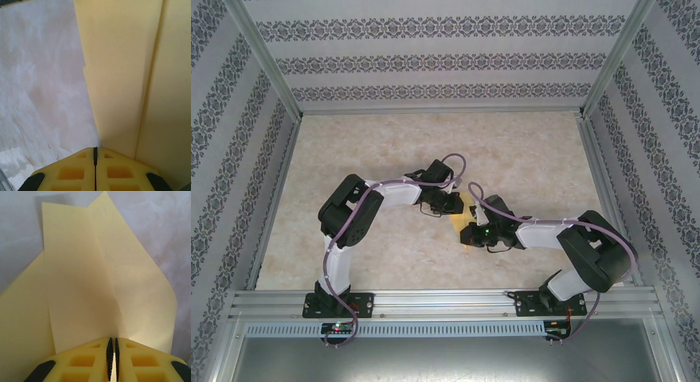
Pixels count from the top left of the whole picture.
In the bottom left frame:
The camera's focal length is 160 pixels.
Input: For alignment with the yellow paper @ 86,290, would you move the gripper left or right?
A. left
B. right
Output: A. left
